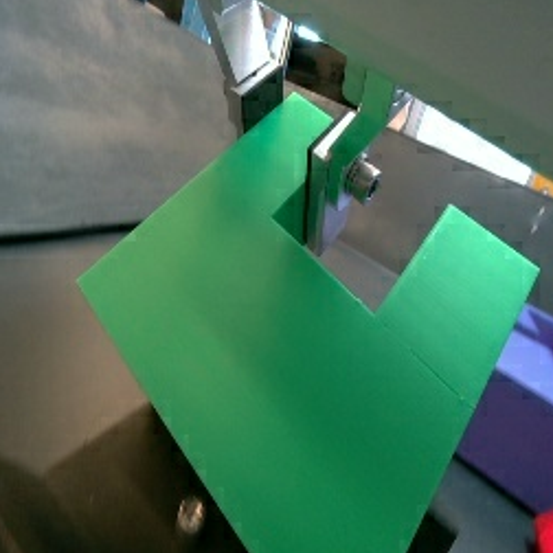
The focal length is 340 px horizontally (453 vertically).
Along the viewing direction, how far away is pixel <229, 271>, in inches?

4.1

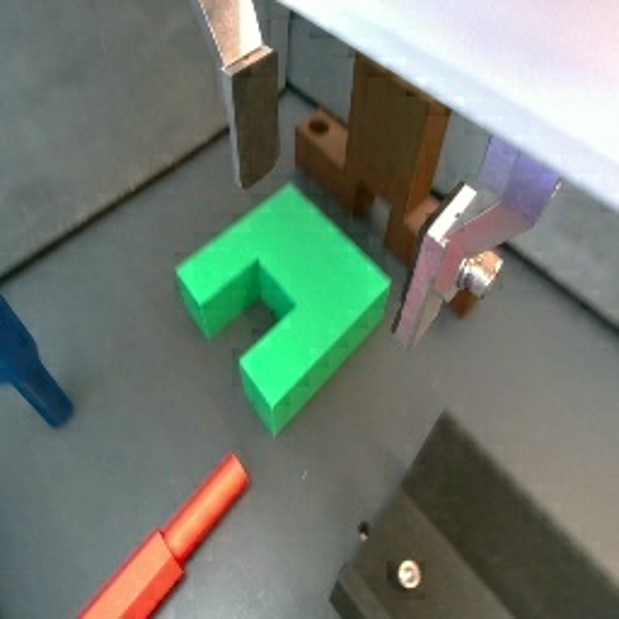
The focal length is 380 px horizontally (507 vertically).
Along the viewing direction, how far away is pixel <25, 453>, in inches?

8.6

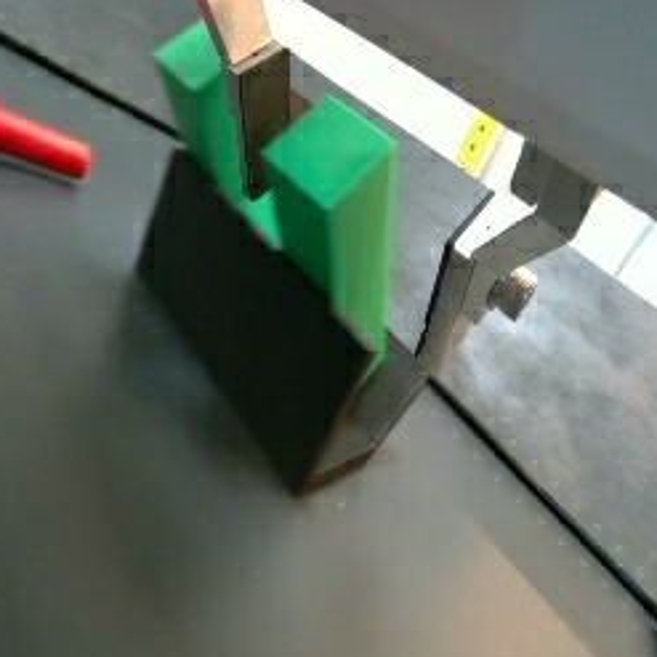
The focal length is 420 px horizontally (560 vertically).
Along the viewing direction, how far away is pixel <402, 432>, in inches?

9.9

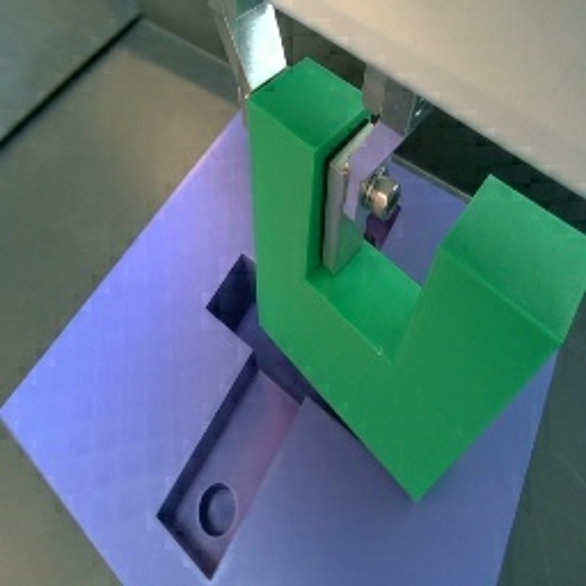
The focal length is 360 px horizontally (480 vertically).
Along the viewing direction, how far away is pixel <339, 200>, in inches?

4.6

